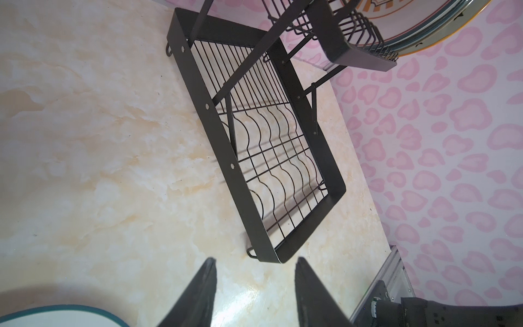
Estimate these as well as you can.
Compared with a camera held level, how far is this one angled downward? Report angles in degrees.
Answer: 46°
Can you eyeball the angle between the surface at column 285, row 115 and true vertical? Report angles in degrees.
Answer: 86°
